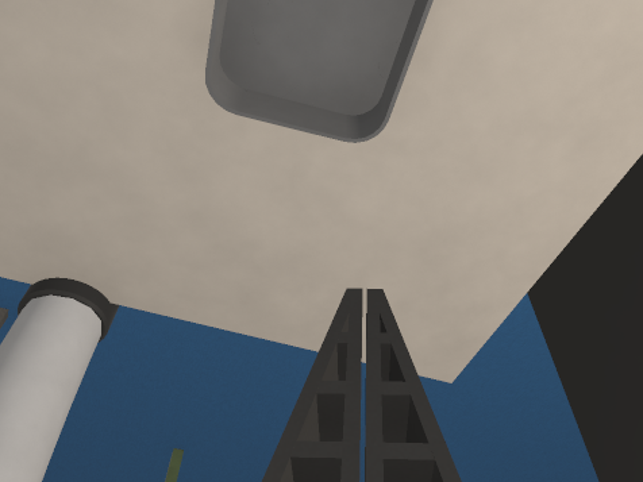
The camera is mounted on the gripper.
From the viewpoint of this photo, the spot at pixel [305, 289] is 22.9 inches away.
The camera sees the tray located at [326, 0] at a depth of 15.2 inches.
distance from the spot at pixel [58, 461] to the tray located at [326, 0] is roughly 97.5 inches
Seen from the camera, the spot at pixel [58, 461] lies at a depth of 92.5 inches.
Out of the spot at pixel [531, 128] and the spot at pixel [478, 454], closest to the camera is the spot at pixel [531, 128].
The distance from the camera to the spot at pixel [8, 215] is 20.7 inches.
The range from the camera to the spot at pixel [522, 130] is 17.8 inches.
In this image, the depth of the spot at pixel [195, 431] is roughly 86.5 inches.
